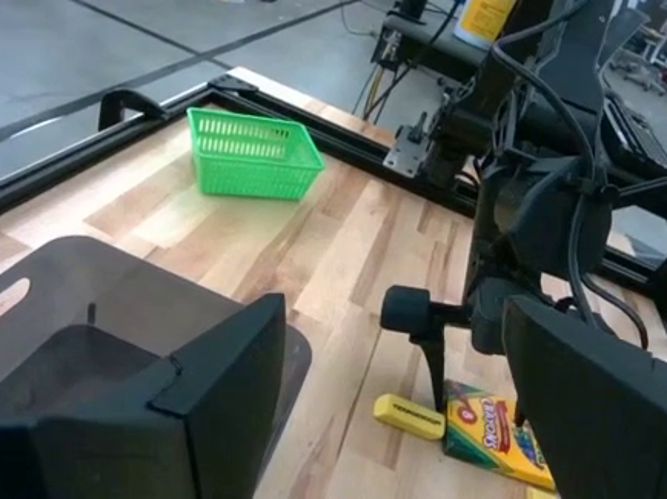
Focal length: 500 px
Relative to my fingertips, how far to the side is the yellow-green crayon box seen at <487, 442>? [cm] right by 10.2
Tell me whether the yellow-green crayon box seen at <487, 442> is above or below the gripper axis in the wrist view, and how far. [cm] down by 24.9
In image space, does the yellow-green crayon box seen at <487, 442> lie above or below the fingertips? below
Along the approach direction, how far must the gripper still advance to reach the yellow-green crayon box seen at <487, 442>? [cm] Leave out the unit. 22.5
